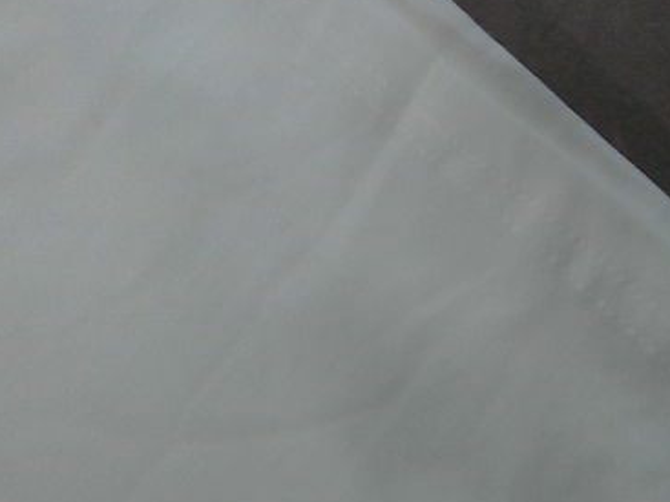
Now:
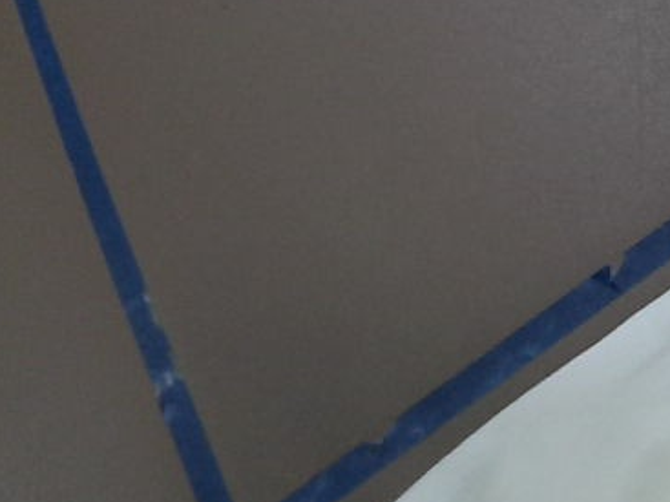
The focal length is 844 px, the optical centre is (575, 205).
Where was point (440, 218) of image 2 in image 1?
out of view
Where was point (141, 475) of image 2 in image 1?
out of view
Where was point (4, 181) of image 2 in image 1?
out of view
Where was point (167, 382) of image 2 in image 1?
out of view
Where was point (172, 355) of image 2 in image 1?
out of view
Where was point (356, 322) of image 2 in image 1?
out of view
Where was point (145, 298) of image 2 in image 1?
out of view
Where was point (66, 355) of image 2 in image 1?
out of view
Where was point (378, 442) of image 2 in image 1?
out of view
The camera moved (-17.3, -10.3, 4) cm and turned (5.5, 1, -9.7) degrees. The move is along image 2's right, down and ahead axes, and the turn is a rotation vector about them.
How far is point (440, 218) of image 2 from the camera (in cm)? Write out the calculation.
Match in image 1: out of view, so can't triangulate
Depth ~ 25.9 cm
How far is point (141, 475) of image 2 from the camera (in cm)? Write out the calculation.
Match in image 1: out of view, so can't triangulate
Depth ~ 25.1 cm
